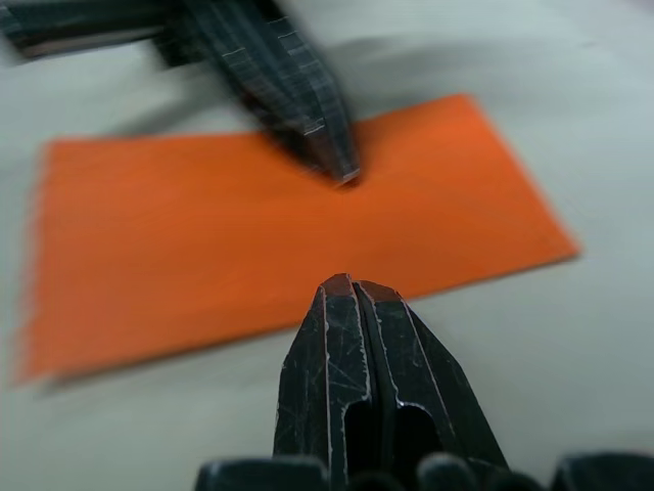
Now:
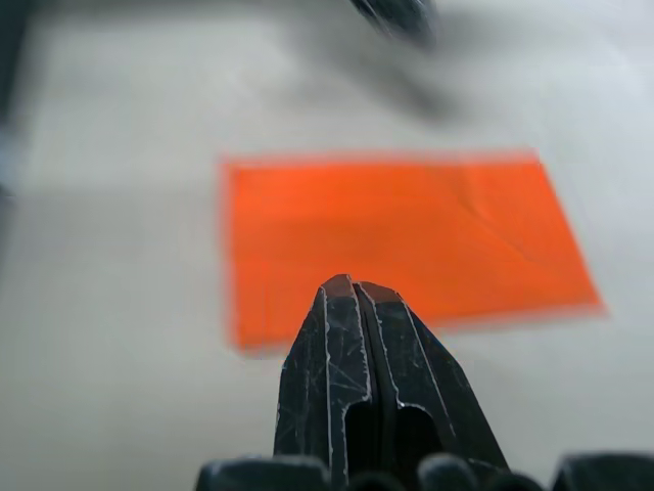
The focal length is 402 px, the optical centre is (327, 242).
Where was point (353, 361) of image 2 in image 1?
on the gripper
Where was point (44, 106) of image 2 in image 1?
out of view
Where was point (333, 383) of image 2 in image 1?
on the gripper
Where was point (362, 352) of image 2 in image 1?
on the gripper
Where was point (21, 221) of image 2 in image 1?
out of view
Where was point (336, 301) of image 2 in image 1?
on the gripper
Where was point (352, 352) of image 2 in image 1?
on the gripper
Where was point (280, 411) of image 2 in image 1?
on the gripper
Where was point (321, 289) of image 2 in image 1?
on the gripper
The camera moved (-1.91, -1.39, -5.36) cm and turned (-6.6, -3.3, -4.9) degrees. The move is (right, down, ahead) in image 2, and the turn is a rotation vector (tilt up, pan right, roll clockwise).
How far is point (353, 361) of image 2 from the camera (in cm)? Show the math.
Match in image 1: it moves with the camera, so can't triangulate
Depth ≈ 6.3 cm
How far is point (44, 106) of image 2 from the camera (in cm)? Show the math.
Match in image 1: out of view, so can't triangulate
Depth ≈ 16.6 cm
